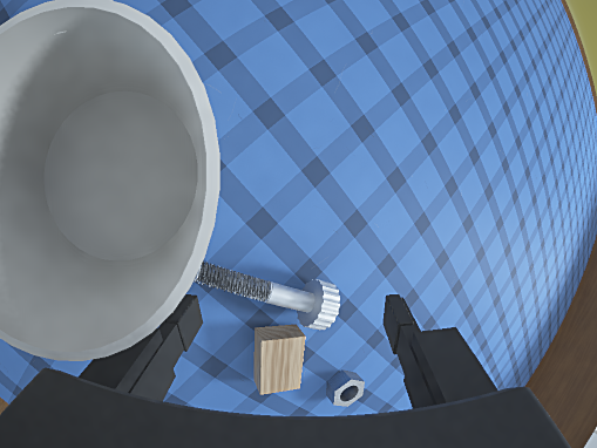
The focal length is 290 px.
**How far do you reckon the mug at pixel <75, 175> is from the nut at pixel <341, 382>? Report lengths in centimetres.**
21.3

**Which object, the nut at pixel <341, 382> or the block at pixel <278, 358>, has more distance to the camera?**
nut

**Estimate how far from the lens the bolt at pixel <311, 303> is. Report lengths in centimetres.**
15.7

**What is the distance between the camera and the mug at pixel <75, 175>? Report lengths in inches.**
4.5

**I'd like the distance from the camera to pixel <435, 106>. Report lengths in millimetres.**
192

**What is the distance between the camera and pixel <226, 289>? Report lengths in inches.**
5.5

